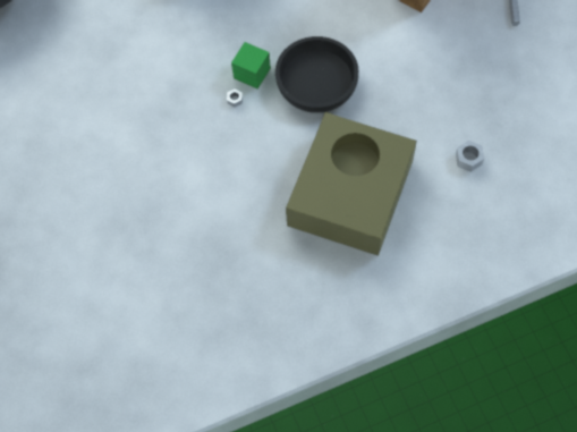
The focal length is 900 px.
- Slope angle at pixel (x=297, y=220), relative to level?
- 90 deg
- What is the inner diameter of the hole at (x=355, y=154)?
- 30 millimeters
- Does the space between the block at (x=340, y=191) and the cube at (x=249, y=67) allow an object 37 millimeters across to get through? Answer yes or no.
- Yes
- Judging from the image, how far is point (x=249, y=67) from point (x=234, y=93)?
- 21 millimeters
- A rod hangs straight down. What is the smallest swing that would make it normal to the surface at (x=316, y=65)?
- 0 deg
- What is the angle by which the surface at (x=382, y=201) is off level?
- 0 deg
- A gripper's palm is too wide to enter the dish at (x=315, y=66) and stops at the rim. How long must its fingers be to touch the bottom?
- 9 millimeters
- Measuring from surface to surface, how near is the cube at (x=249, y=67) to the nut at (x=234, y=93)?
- 9 millimeters
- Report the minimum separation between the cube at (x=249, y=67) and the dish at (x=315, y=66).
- 5 millimeters
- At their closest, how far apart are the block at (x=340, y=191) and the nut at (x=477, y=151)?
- 27 millimeters
